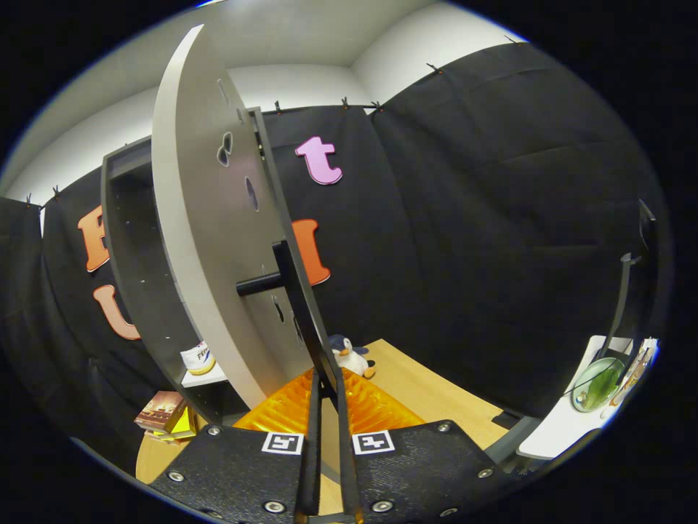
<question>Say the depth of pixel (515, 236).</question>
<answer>66.6 centimetres.</answer>
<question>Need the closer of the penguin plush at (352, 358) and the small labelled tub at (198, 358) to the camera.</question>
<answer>The small labelled tub.</answer>
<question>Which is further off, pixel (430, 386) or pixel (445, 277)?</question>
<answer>Pixel (445, 277).</answer>
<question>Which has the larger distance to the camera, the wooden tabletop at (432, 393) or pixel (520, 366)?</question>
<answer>Pixel (520, 366).</answer>
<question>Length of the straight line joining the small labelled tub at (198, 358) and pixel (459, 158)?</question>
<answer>105.3 centimetres.</answer>
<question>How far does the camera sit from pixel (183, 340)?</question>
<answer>48.0 centimetres.</answer>
